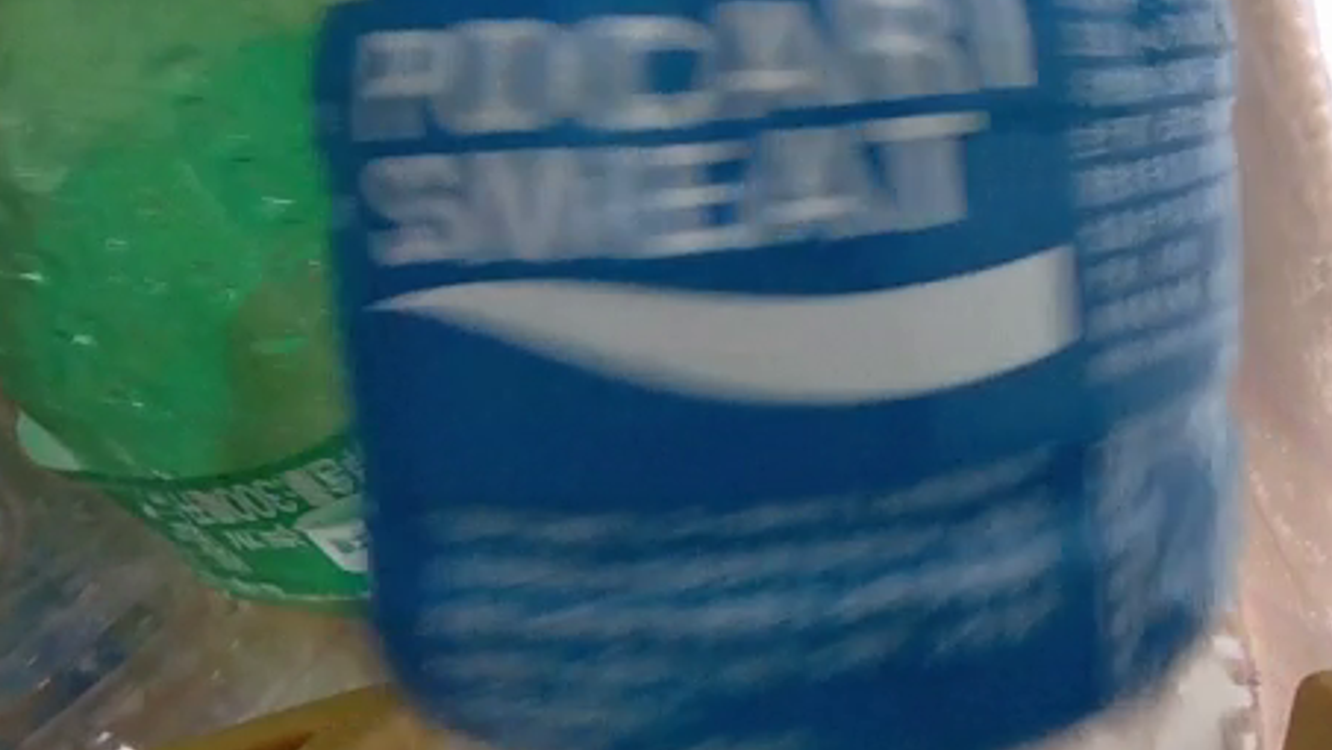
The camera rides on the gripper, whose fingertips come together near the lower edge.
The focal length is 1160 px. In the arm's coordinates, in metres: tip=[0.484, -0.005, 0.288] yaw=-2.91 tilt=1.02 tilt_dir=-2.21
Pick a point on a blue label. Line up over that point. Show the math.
Blue label: pixel (786, 283)
Going straight down, the gripper lands at: (860, 737)
Gap right in the picture ≈ -0.023 m
Gap up in the picture ≈ 0.033 m
Picture right, in the arm's axes = (cos(yaw), sin(yaw)) = (cos(-2.91), sin(-2.91)) = (-0.973, -0.230)
Picture up, in the arm's axes = (-sin(yaw), cos(yaw)) = (0.230, -0.973)
Move = gap right × picture right + gap up × picture up = -0.023 × (-0.973, -0.230) + 0.033 × (0.230, -0.973) = (0.030, -0.027) m
Target = tip + move = (0.484, -0.005) + (0.030, -0.027) = (0.514, -0.032) m
Distance to move = √(0.030² + (-0.027)²) = 0.040 m
Lined up to begin with (within 0.02 m)? 0.040 ≥ 0.02, so no
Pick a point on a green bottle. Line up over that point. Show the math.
Green bottle: pixel (116, 248)
Going straight down, the gripper lands at: (860, 737)
Gap right in the picture ≈ -0.039 m
Gap up in the picture ≈ 0.042 m
Picture right, in the arm's axes = (cos(yaw), sin(yaw)) = (cos(-2.91), sin(-2.91)) = (-0.973, -0.230)
Picture up, in the arm's axes = (-sin(yaw), cos(yaw)) = (0.230, -0.973)
Move = gap right × picture right + gap up × picture up = -0.039 × (-0.973, -0.230) + 0.042 × (0.230, -0.973) = (0.048, -0.032) m
Target = tip + move = (0.484, -0.005) + (0.048, -0.032) = (0.532, -0.037) m
Distance to move = √(0.048² + (-0.032)²) = 0.058 m
Lined up to begin with (within 0.02 m)? 0.058 ≥ 0.02, so no
